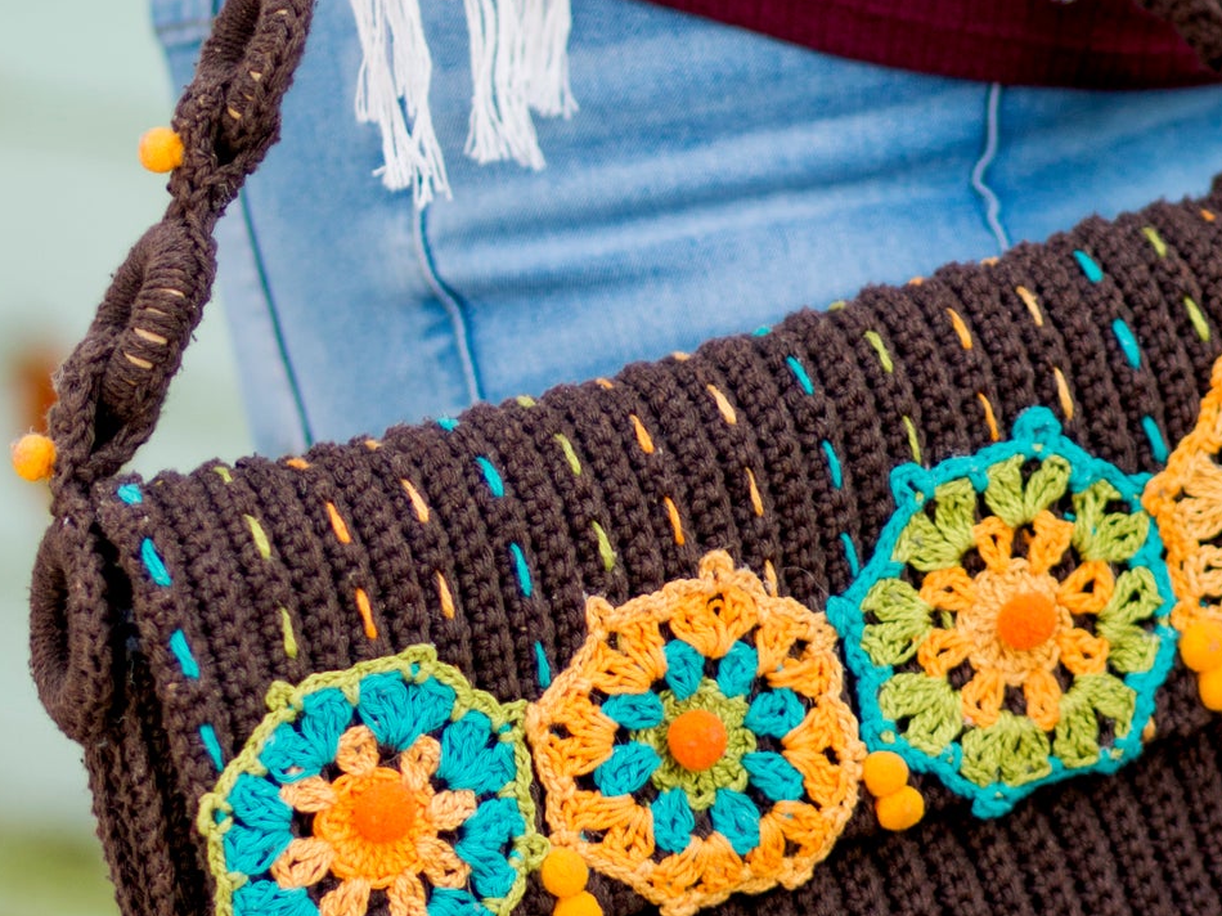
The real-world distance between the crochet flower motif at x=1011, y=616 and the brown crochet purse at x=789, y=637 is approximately 0.054 m.
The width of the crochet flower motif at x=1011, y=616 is 0.094 m.
